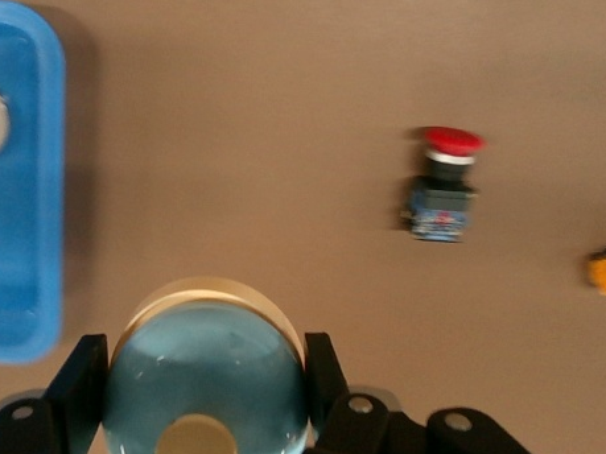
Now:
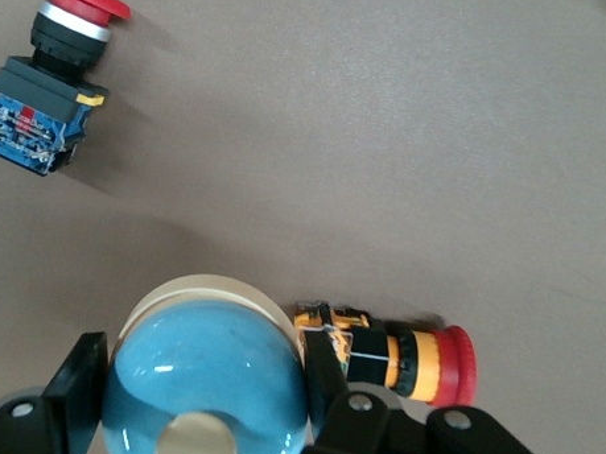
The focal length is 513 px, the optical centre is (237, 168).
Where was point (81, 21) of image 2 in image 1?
[462, 158]
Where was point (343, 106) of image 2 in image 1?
[594, 136]
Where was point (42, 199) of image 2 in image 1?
[431, 249]
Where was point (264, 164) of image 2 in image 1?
[554, 184]
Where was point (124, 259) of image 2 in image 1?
[485, 263]
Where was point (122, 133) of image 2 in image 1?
[469, 198]
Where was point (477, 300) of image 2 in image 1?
out of view
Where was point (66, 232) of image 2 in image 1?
[449, 261]
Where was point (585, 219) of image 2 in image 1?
out of view
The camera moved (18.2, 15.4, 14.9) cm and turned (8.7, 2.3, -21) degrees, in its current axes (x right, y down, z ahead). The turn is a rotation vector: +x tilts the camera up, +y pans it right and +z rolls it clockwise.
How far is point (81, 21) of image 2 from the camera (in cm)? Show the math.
In image 1: (462, 158)
Lens distortion: small
With the camera's turn undone = (462, 158) rotated by (-8.7, -2.3, 21) degrees = (417, 312)
Parallax in x = 417 - 81 = 336 px
Pixels from centre = 417 - 237 = 180 px
Depth = (focal length · move right - pixels from centre · move ahead) / parallax = (513 · 18.2 - 180 · 14.9) / 336 = (9336.6 - 2682) / 336 = 6654.6 / 336 = 19.8 cm
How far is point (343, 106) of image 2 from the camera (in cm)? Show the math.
In image 1: (594, 136)
Lens distortion: small
With the camera's turn undone = (594, 136) rotated by (-8.7, -2.3, 21) degrees = (546, 338)
Parallax in y = 338 - 106 = 232 px
Pixels from centre = 338 - 168 = 170 px
Depth = (focal length · move down - pixels from centre · move ahead) / parallax = (513 · 15.4 - 170 · 14.9) / 232 = (7900.2 - 2533) / 232 = 5367.2 / 232 = 23.1 cm
